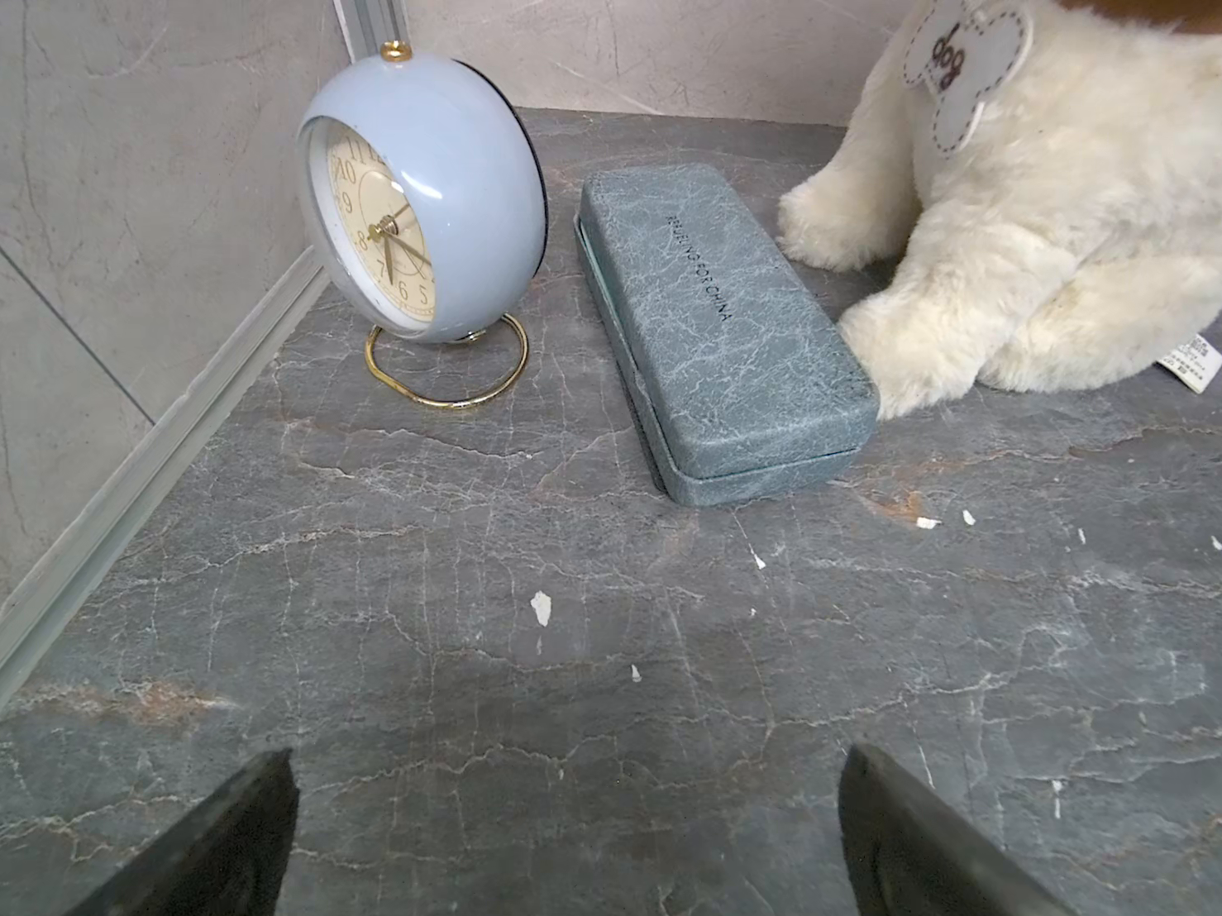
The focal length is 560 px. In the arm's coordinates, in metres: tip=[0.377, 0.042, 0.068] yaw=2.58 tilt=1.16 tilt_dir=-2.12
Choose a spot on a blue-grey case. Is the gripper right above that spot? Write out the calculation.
Blue-grey case: pixel (751, 390)
Spot straight below the gripper: (573, 843)
Error right in the image ≈ 0.060 m
Error up in the image ≈ 0.111 m
Image right, in the arm's axes = (cos(yaw), sin(yaw)) = (cos(2.58), sin(2.58)) = (-0.846, 0.533)
Image up, in the arm's axes = (-sin(yaw), cos(yaw)) = (-0.533, -0.846)
Move = error right × image right + error up × image up = 0.060 × (-0.846, 0.533) + 0.111 × (-0.533, -0.846) = (-0.110, -0.062) m
Target = tip + move = (0.377, 0.042) + (-0.110, -0.062) = (0.267, -0.020) m
Distance to move = √((-0.110)² + (-0.062)²) = 0.126 m
Lined up (within 0.02 m)? 0.126 ≥ 0.02, so no
